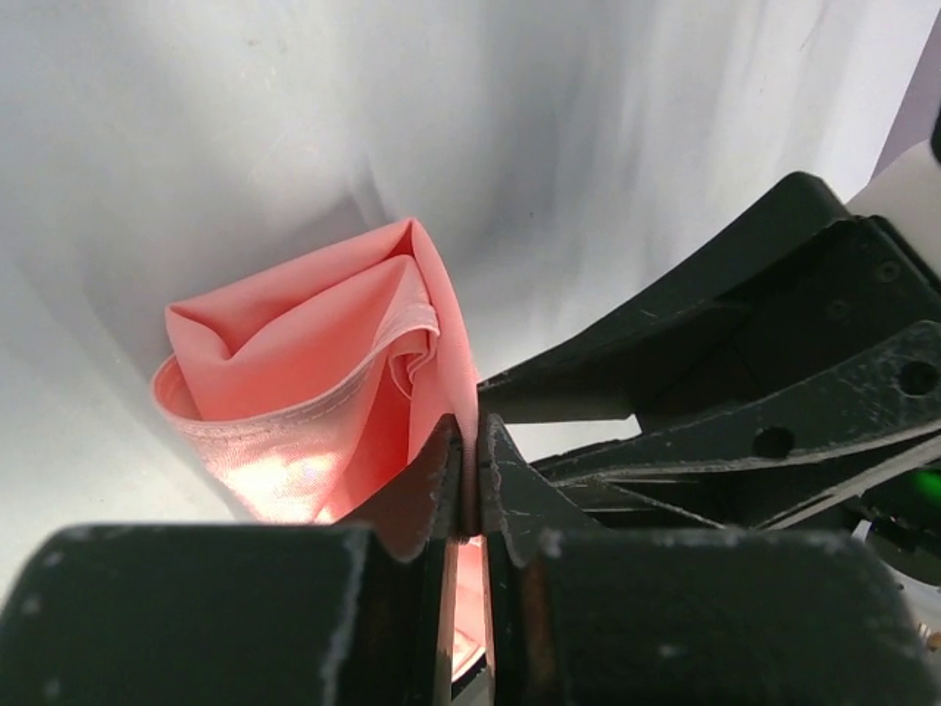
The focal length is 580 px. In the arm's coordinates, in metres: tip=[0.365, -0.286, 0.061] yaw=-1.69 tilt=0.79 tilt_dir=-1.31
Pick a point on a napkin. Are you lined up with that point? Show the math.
Napkin: at (294, 383)
Where the gripper would land, going straight down: (424, 394)
Offset right in the picture ~ -0.032 m
Offset up in the picture ~ 0.016 m
Picture right, in the arm's axes = (cos(yaw), sin(yaw)) = (cos(-1.69), sin(-1.69)) = (-0.119, -0.993)
Picture up, in the arm's axes = (-sin(yaw), cos(yaw)) = (0.993, -0.119)
Move = offset right * picture right + offset up * picture up = -0.032 * (-0.119, -0.993) + 0.016 * (0.993, -0.119) = (0.020, 0.030) m
Goal = tip + move = (0.365, -0.286) + (0.020, 0.030) = (0.385, -0.256) m
Length of the move = sqrt(0.020**2 + 0.030**2) = 0.036 m
Lined up (within 0.02 m)? 0.036 >= 0.02, so no
